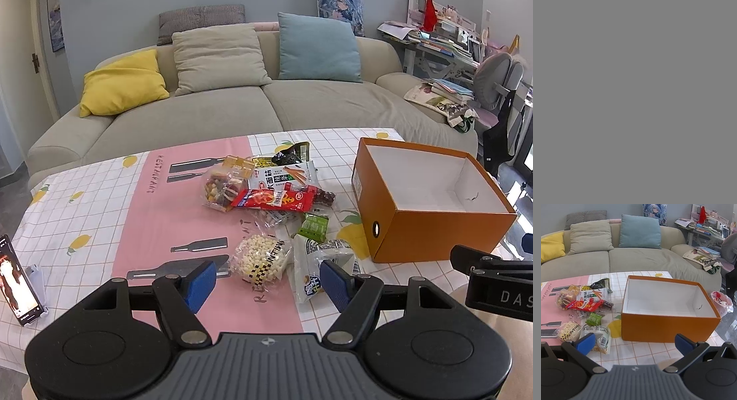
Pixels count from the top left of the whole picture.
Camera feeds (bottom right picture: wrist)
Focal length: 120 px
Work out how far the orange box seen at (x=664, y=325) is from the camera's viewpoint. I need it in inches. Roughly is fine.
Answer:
13 inches
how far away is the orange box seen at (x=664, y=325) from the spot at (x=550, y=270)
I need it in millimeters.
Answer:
900 millimeters
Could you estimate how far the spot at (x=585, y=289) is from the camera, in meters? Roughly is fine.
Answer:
0.52 meters
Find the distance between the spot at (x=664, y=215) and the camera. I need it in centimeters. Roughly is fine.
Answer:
127 centimeters
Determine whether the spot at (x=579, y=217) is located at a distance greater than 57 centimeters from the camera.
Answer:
Yep
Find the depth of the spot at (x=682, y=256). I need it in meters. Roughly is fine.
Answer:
1.17 meters
